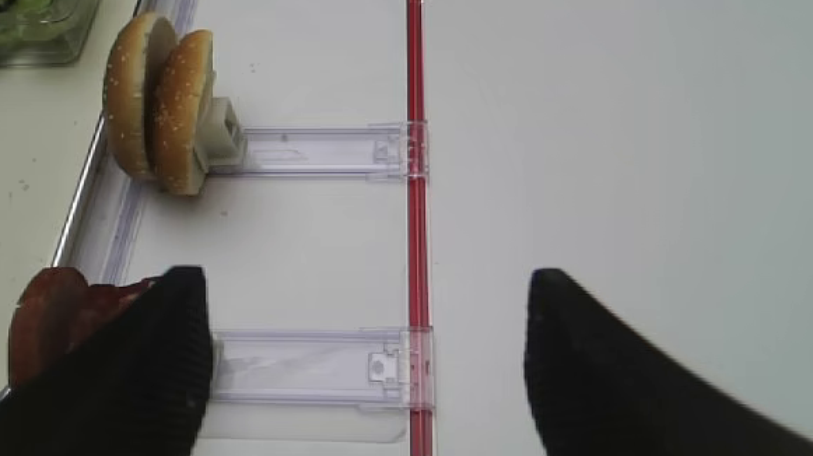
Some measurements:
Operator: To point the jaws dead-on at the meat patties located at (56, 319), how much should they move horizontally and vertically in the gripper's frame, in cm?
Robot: It's 13.2 centimetres to the left and 10.8 centimetres down.
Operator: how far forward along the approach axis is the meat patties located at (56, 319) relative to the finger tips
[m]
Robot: 0.145 metres ahead.
